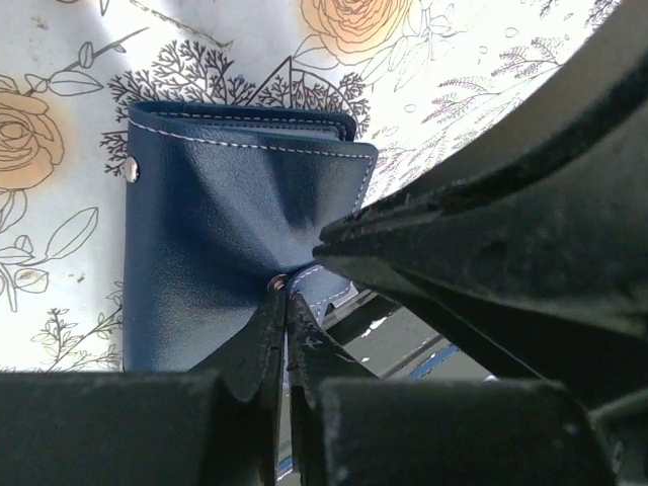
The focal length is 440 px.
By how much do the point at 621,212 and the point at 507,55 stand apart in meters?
0.149

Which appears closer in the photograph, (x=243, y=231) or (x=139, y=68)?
(x=139, y=68)

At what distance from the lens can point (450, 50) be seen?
15.6 cm

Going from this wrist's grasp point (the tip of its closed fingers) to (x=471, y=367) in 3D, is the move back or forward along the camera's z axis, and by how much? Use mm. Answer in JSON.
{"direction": "forward", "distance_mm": 134}

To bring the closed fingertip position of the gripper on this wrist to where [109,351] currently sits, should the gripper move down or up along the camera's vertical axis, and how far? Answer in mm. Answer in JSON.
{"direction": "down", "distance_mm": 18}

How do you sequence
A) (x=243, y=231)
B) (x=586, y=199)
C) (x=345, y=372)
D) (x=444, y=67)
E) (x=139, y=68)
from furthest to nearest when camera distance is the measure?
(x=444, y=67), (x=243, y=231), (x=139, y=68), (x=345, y=372), (x=586, y=199)

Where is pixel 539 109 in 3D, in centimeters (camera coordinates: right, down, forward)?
(3.3, -2.1, 7.1)

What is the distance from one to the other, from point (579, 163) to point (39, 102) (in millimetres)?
113

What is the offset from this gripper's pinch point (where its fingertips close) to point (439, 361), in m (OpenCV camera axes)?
(0.081, 0.050, 0.112)

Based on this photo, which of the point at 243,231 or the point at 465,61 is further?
the point at 465,61

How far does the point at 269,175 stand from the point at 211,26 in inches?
1.67

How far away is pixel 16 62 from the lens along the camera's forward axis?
0.095 m

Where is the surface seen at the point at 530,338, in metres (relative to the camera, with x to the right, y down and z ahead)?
(0.042, 0.020, 0.091)

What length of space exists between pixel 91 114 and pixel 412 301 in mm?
99

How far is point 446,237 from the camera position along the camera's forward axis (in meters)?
0.079

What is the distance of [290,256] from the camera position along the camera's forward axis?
147 mm

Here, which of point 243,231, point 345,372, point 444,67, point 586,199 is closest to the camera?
point 586,199

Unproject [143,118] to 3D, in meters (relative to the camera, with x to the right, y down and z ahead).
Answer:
(-0.047, -0.032, 0.110)

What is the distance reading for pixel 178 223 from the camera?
12.3 centimetres

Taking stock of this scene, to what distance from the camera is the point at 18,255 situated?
0.116 metres

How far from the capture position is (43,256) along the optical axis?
0.119 meters

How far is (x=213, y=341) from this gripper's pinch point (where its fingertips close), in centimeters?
3.0

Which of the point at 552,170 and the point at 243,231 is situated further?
the point at 243,231

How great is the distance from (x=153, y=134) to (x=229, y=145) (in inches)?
0.79

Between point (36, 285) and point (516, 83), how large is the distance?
0.618 feet

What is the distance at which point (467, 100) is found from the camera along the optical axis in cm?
17.2

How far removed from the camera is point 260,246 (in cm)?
13.9
